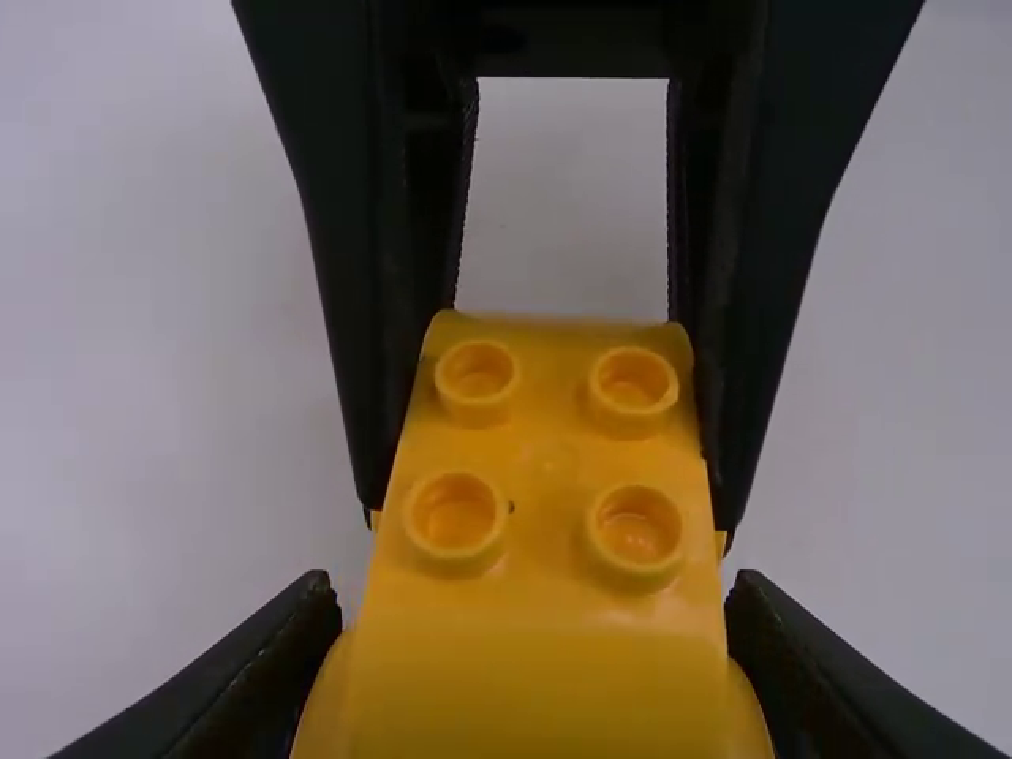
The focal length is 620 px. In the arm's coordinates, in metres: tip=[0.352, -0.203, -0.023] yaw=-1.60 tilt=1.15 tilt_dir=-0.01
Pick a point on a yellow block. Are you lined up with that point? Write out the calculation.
Yellow block: at (543, 615)
Spot straight below the gripper: (522, 609)
Gap right in the image ~ 0.003 m
Gap up in the image ~ -0.014 m
Image right, in the arm's axes = (cos(yaw), sin(yaw)) = (cos(-1.60), sin(-1.60)) = (-0.029, -1.000)
Image up, in the arm's axes = (-sin(yaw), cos(yaw)) = (1.000, -0.029)
Move = gap right * image right + gap up * image up = 0.003 * (-0.029, -1.000) + (-0.014) * (1.000, -0.029) = (-0.014, -0.003) m
New position = tip + move = (0.352, -0.203) + (-0.014, -0.003) = (0.338, -0.206) m
Length of the move = sqrt((-0.014)**2 + (-0.003)**2) = 0.014 m
Lined up (within 0.02 m)? 0.014 < 0.02, so yes
